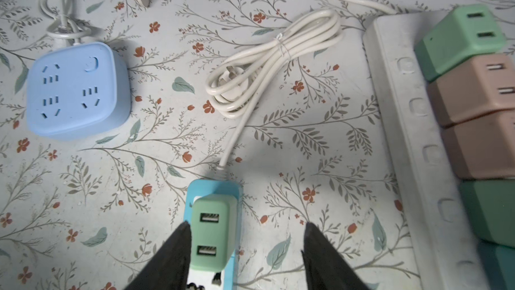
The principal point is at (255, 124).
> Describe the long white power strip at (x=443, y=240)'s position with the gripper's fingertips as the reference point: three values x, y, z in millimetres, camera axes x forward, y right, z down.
(56, 156, 35)
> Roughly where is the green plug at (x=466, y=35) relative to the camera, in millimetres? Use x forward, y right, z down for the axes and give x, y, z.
(146, 168, -63)
